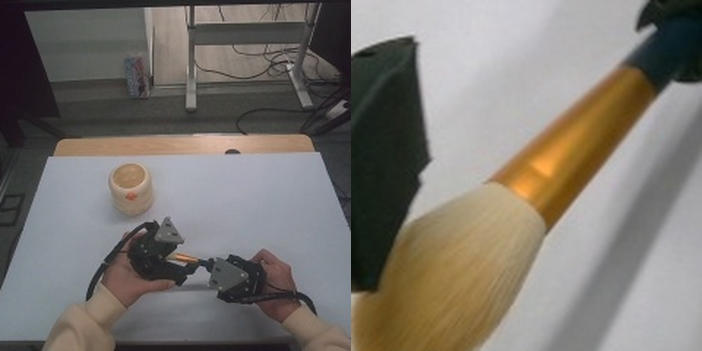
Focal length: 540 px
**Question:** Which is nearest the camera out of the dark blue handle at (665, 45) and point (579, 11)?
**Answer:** the dark blue handle at (665, 45)

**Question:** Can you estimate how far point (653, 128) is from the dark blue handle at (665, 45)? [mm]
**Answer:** 78 mm

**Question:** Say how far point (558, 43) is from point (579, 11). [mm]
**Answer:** 18 mm

